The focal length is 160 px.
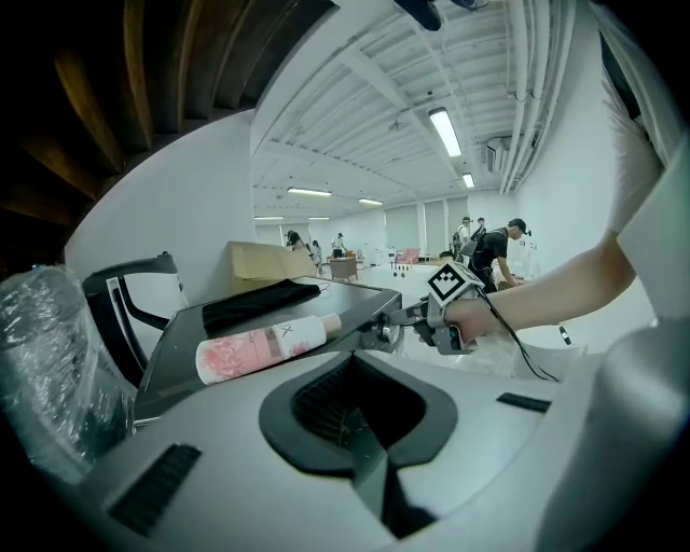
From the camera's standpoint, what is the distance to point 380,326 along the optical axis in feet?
1.146

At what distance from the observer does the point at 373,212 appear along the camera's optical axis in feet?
16.490

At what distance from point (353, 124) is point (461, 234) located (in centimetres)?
385.7

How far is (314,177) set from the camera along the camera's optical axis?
3.303 m

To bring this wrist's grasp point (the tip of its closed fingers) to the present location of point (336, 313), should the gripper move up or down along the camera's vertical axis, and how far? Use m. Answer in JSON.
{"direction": "down", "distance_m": 0.035}

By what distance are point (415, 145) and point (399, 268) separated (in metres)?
2.478

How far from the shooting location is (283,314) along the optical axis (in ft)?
1.264

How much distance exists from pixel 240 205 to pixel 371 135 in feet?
6.833

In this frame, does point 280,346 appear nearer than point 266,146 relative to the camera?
Yes

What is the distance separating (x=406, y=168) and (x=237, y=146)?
130.89 inches

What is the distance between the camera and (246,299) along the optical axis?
497 millimetres

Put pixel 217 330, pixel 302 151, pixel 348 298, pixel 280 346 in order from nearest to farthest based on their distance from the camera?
pixel 280 346, pixel 217 330, pixel 348 298, pixel 302 151

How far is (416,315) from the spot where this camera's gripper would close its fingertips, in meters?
0.231

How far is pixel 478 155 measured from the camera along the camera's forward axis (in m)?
2.179

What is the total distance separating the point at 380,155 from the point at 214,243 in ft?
9.839

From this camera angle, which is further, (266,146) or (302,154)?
(302,154)

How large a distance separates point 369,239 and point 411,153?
3.059 metres

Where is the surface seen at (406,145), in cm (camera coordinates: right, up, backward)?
(100.7, 217.9, -219.9)

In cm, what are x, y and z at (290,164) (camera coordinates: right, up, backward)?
(-104.3, 205.2, -258.3)

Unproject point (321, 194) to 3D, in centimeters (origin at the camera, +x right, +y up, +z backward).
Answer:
(-62.5, 201.2, -379.4)

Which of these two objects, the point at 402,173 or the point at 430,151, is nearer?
the point at 430,151

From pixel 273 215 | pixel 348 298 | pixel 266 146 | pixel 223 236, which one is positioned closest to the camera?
pixel 348 298

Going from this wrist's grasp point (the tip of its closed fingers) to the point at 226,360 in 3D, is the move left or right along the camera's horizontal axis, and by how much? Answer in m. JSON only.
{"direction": "left", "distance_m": 0.158}

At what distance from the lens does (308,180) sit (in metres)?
3.423

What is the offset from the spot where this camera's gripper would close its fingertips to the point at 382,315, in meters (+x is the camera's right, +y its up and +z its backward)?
(0.072, -0.039, -0.246)

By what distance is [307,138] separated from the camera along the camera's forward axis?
1.922 m

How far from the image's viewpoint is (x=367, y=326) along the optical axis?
315mm
